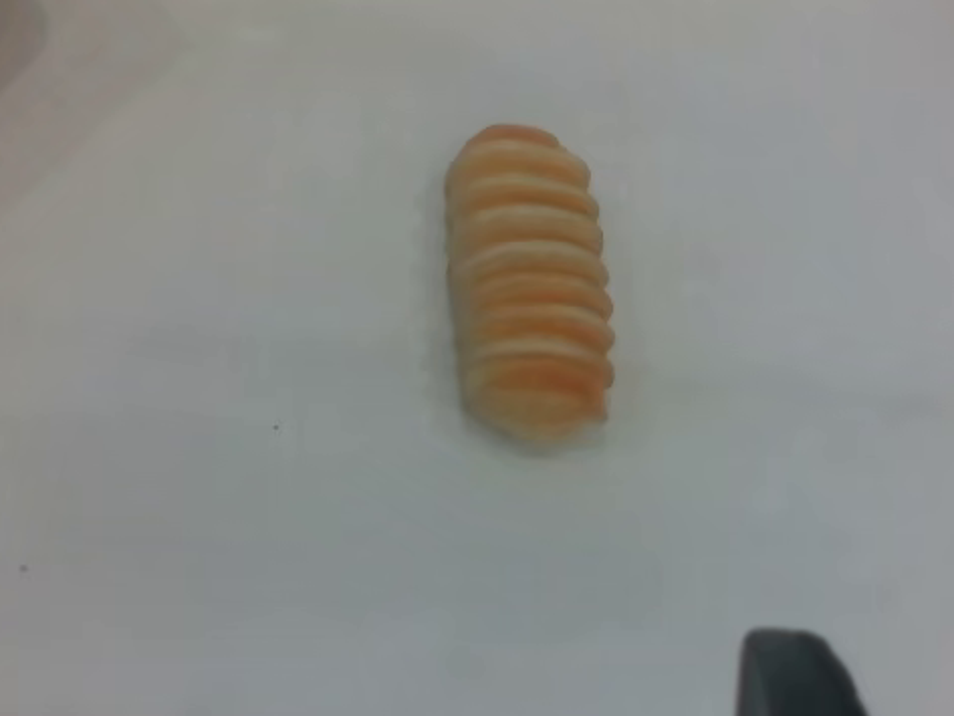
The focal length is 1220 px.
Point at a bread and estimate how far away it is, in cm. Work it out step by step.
Position in the image: (525, 241)
Edges: (452, 292), (606, 274)
Size in the image = √((606 - 452)² + (292 - 274)²) = 155 px
Physical size ≈ 6.1 cm
Depth = focal length × physical size / size in the image = 1220 × 6.1 / 155 = 48.0 cm
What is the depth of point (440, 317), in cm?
50.3
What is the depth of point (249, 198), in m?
0.528
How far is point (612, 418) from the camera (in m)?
0.484
